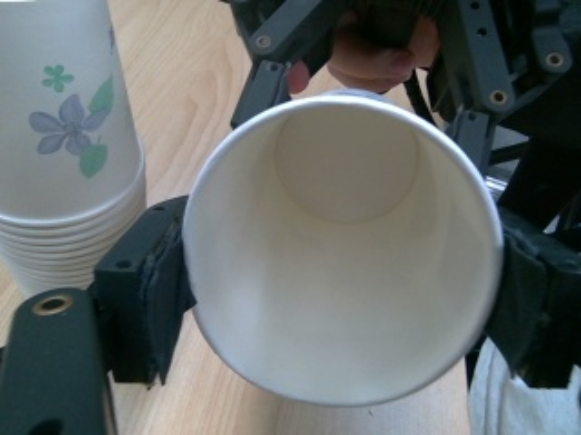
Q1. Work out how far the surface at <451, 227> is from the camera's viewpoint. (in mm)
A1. The surface at <451, 227> sits about 98 millimeters away.

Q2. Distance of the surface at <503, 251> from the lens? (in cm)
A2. I'd estimate 8.2 centimeters.

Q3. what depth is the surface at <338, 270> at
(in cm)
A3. The surface at <338, 270> sits about 12.9 centimeters away.

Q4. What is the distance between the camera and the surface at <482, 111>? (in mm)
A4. It's about 128 millimeters away.

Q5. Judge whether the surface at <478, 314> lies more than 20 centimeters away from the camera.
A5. no

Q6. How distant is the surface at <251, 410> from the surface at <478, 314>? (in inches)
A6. Best guess: 6.5 inches.

